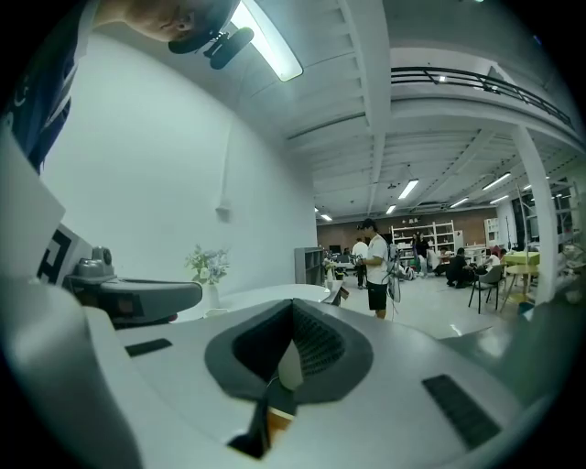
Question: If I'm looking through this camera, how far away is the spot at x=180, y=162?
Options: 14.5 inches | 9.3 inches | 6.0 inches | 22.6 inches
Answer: 22.6 inches

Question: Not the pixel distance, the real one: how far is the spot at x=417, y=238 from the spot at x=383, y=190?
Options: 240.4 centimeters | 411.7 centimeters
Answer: 240.4 centimeters

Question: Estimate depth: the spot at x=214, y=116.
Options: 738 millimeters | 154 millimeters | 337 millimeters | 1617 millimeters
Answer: 738 millimeters

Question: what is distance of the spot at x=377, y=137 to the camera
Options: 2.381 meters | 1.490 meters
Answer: 1.490 meters

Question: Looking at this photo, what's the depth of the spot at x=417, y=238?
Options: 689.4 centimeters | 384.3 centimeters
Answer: 384.3 centimeters

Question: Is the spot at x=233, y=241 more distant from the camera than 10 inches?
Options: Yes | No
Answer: Yes

